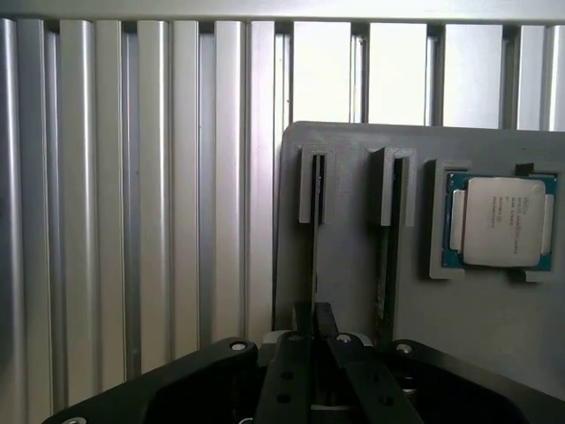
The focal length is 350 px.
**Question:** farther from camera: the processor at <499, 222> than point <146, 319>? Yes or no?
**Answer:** No

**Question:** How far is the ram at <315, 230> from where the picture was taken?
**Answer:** 16.1 cm

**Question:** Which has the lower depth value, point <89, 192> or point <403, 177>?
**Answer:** Point <403, 177>

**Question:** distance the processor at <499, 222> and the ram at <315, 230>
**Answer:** 8.9 cm

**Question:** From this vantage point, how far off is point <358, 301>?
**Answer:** 18.2 cm

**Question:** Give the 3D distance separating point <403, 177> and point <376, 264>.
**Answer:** 5.0 cm

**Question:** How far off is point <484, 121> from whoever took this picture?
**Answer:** 18.5 cm

